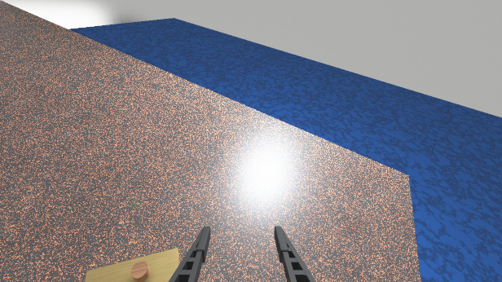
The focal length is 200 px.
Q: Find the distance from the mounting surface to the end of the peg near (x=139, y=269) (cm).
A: 1.4 cm
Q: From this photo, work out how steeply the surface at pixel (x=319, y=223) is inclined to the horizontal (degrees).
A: 0 degrees
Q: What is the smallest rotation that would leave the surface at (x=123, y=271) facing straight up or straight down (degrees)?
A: 0 degrees
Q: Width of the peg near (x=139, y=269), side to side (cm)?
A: 1.5 cm
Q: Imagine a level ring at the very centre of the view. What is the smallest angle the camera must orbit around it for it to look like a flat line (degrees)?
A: 40 degrees
